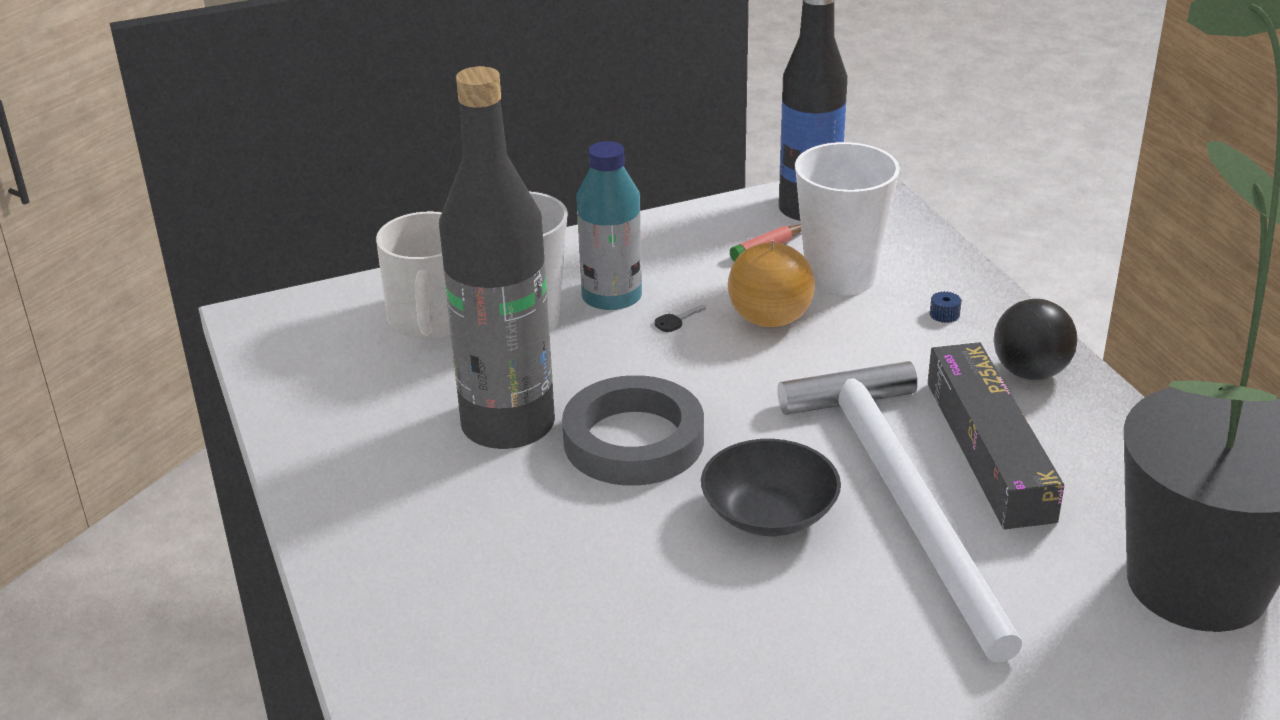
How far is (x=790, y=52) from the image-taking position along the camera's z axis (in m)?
4.06

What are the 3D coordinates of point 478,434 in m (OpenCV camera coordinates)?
(-0.127, 0.059, 1.245)

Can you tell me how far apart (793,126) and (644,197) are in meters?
0.50

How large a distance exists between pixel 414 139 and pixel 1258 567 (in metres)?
1.08

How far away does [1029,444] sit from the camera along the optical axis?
1176 millimetres

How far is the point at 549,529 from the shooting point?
1167 millimetres

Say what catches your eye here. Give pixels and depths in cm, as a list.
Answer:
- bottle (609, 231): 135.9 cm
- mug (414, 276): 133.9 cm

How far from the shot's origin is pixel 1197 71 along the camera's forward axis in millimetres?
1654

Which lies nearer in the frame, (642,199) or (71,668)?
(642,199)

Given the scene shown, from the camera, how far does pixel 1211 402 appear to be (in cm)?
107.3

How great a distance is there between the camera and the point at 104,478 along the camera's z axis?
101.68 inches

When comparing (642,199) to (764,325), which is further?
(642,199)

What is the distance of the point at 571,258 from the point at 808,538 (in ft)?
1.44

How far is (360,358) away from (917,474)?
0.49 m

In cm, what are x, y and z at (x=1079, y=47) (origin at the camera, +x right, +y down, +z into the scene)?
(112.1, -79.7, 404.3)

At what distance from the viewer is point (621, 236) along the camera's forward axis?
1.36m

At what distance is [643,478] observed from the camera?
3.946 feet
